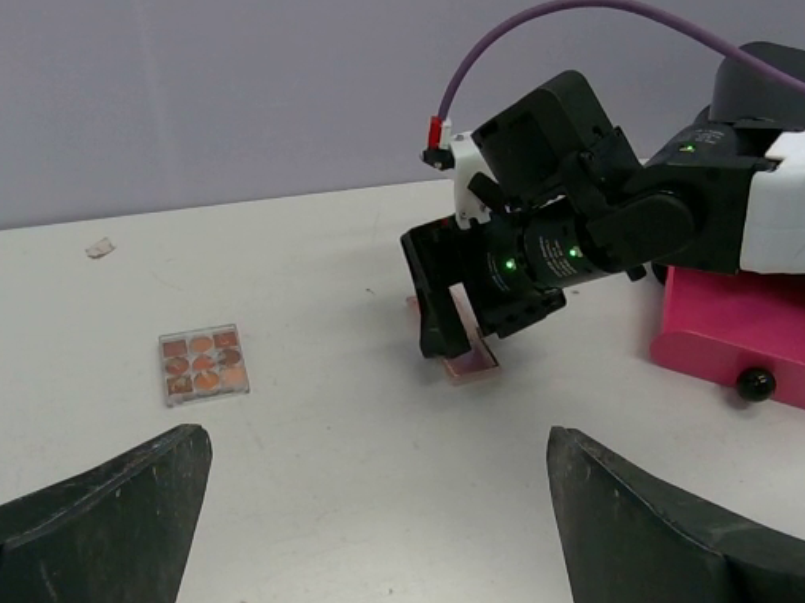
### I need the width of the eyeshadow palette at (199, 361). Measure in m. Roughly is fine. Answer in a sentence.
Width-wise, the eyeshadow palette at (199, 361) comes in at 0.06 m.

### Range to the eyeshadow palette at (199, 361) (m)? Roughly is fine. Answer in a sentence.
The distance between the lens and the eyeshadow palette at (199, 361) is 0.52 m.

